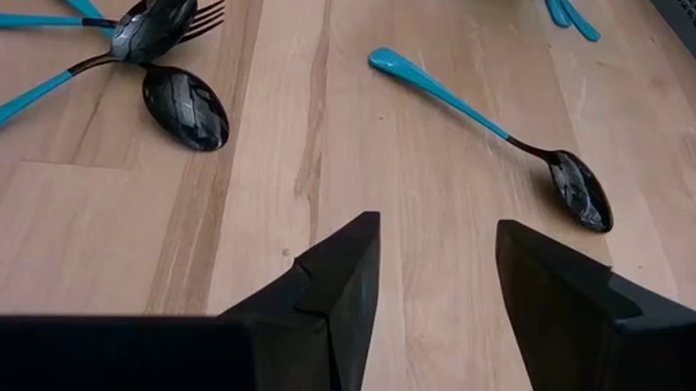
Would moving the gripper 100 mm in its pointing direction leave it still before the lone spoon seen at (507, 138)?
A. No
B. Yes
B.
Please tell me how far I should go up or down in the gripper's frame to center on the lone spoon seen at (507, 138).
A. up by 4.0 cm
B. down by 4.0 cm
B.
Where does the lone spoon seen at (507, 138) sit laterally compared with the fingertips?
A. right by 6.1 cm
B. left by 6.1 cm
A.
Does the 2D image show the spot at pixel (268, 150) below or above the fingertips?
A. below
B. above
B.
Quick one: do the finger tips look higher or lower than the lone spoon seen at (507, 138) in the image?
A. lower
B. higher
A.
